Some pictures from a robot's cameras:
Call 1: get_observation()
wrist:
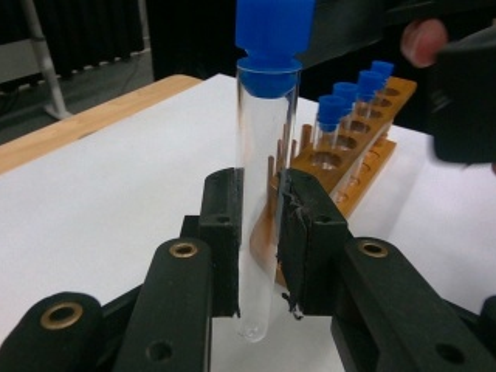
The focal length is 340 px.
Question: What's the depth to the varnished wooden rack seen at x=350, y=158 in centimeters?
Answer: Looks like 23.5 cm.

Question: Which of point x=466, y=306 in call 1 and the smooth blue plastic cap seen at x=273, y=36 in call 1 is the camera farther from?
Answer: Point x=466, y=306 in call 1 is farther.

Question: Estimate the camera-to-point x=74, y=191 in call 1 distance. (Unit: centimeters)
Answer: Roughly 31.9 cm.

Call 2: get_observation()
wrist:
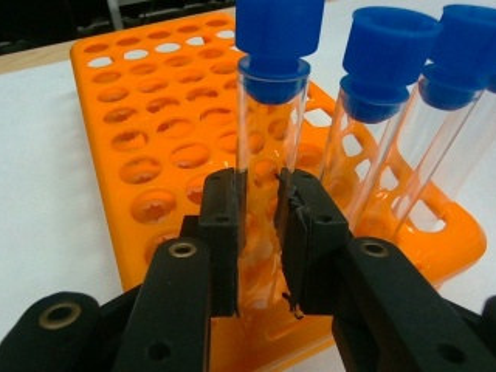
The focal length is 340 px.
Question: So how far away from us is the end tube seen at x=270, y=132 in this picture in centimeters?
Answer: It's about 6.2 cm away.

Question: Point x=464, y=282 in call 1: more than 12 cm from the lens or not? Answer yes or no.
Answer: yes

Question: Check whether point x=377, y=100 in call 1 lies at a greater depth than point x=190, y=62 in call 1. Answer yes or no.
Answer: no

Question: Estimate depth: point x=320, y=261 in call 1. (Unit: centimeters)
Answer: Roughly 7.7 cm.

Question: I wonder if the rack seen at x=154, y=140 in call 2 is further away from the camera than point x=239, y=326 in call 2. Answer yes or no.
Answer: yes

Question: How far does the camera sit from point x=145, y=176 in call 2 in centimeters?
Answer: That's 14.5 cm.

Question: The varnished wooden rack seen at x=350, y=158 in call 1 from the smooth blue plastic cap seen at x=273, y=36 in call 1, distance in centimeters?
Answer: Around 18.9 cm, point to point.

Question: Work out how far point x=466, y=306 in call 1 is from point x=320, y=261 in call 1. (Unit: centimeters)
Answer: Approximately 23.5 cm.

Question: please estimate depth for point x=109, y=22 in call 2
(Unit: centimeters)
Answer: 191.3 cm from the camera.

